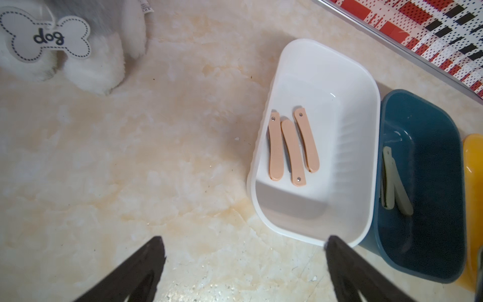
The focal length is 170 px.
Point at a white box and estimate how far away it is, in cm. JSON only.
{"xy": [326, 78], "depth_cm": 28.3}
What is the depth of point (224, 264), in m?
0.222
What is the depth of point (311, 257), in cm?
25.1
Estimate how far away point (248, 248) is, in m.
0.233
